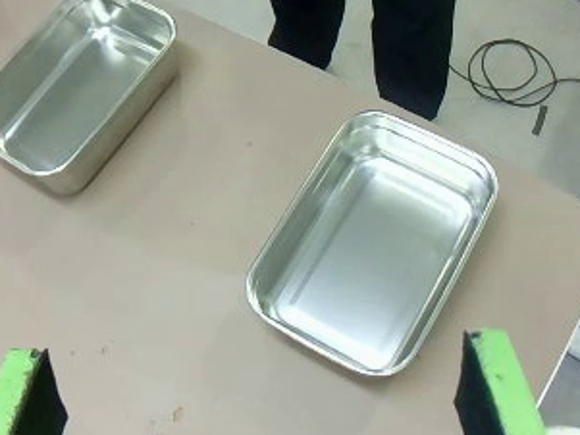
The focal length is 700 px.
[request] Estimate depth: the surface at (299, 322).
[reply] Roughly 20.3 in from the viewpoint.
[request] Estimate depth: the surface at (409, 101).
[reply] Roughly 55.8 in from the viewpoint.
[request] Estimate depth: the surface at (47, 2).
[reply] Roughly 26.2 in from the viewpoint.
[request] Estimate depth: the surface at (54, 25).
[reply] Roughly 23.7 in from the viewpoint.
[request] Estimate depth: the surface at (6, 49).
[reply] Roughly 25.5 in from the viewpoint.
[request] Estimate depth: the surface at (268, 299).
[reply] Roughly 20.3 in from the viewpoint.
